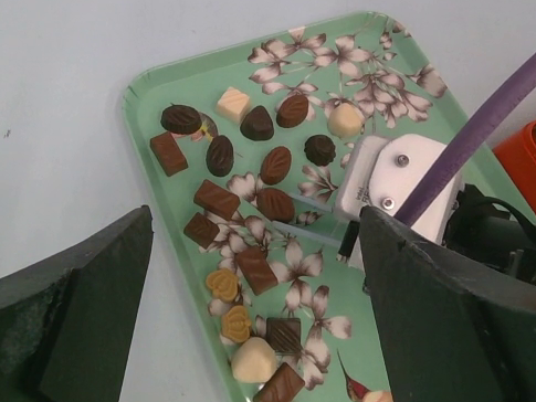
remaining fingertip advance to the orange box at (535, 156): 159 millimetres
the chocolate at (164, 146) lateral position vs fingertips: 80 millimetres to the left
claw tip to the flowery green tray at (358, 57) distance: 347 millimetres
